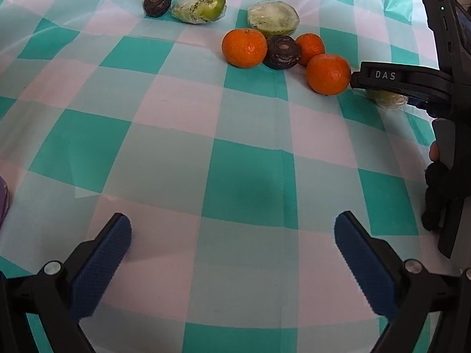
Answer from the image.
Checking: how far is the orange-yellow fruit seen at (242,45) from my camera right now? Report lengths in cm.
20.6 cm or so.

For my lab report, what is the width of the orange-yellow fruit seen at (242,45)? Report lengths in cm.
Looks like 4.1 cm.

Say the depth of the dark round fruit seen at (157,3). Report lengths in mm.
About 253 mm.

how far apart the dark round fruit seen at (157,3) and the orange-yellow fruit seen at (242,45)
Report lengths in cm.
Just about 13.7 cm.

